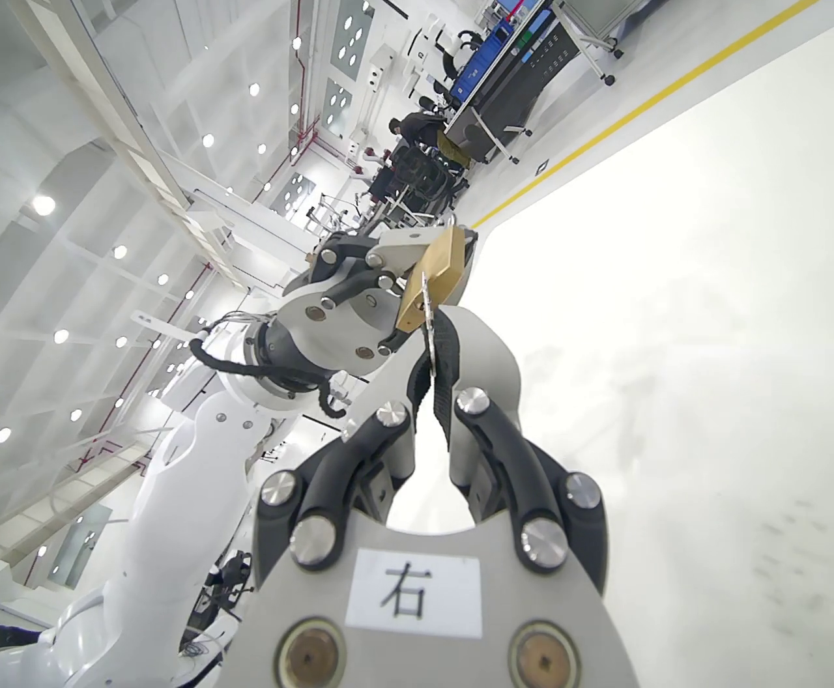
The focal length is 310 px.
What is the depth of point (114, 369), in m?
4.511
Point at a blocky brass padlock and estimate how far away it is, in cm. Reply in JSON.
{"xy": [438, 270], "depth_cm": 12.9}
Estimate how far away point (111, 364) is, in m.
4.389
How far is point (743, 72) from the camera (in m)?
1.086
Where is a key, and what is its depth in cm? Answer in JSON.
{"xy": [427, 312], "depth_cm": 11.7}
